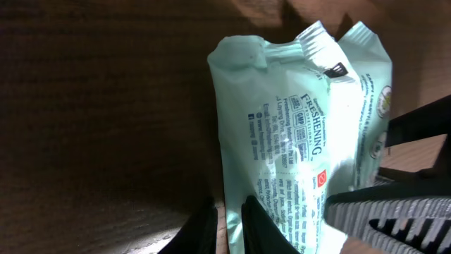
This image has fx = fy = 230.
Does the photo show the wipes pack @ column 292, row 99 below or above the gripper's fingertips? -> above
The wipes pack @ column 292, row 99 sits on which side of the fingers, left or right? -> right
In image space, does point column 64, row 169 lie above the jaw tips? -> yes
